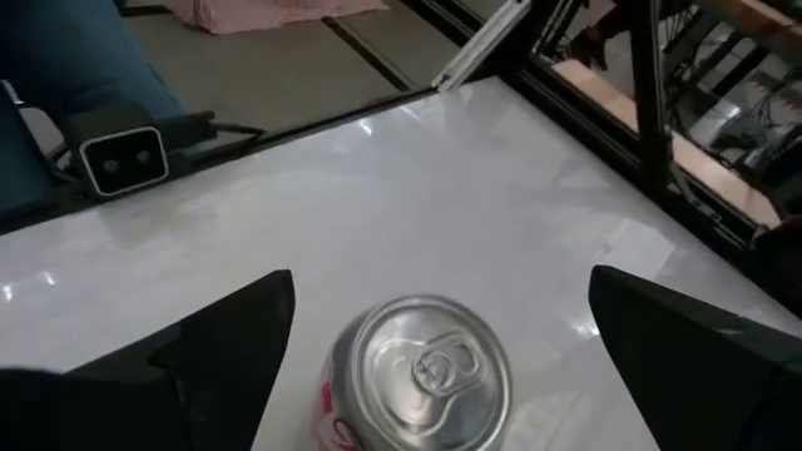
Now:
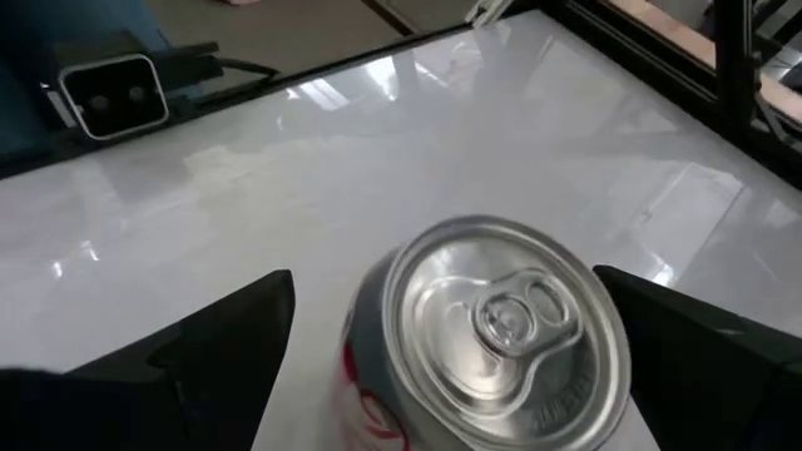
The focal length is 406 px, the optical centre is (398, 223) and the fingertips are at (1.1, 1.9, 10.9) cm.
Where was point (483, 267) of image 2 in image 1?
[422, 332]
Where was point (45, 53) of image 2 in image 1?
[69, 125]
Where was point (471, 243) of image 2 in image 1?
[418, 313]
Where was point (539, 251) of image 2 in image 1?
[463, 320]
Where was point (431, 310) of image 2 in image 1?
[384, 362]
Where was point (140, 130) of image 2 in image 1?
[143, 186]
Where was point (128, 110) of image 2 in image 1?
[134, 170]
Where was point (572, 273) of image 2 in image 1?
[485, 336]
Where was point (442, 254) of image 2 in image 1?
[396, 321]
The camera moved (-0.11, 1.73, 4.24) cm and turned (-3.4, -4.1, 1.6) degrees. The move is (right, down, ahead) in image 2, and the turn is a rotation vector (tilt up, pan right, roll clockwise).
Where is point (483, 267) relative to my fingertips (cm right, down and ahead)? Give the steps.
Same point in image 1: (422, 332)
Lens distortion: small
With the camera's turn undone = (422, 332) rotated by (3.4, 4.1, -1.6) degrees = (453, 306)
Shift in y = 306 - 267 = 39 px
Pixels from centre = 306 - 223 = 83 px
Depth = (focal length * move down - pixels from centre * move ahead) / shift = (406 * 1.73 - 83 * 4.24) / 39 = (702.38 - 351.92) / 39 = 350.46 / 39 = 9.0 cm
Right of the camera = (x - centre x) * depth / focal length = (483 - 398) * 9.0 / 406 = 1.9 cm
Down from the camera = (y - centre y) * depth / focal length = (267 - 223) * 9.0 / 406 = 1.0 cm
Offset = (right, down, depth) - fingertips = (1.9, 1.0, 9.0) - (1.1, 1.9, 10.9) = (0.8, -0.9, -1.9) cm
Is that point where the fingertips would close? maybe
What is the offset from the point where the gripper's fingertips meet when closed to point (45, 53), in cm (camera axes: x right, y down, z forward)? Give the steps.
Same point in image 1: (69, 125)
Lens distortion: small
With the camera's turn undone = (69, 125) rotated by (3.4, 4.1, -1.6) degrees = (107, 114)
Shift in x = 107 - 45 = 62 px
Pixels from centre = 107 - 398 = -291 px
Depth = (focal length * move right - pixels from centre * move ahead) / shift = (406 * (-0.11) - (-291) * 4.24) / 62 = (-44.66 - (-1233.84)) / 62 = 1189.18 / 62 = 19.2 cm
Right of the camera ≈ -16.9 cm
Down from the camera ≈ -8.2 cm
Offset = (right, down, depth) - fingertips = (-16.9, -8.2, 19.2) - (1.1, 1.9, 10.9) = (-18.0, -10.1, 8.3) cm
Is that point where the fingertips would close? no
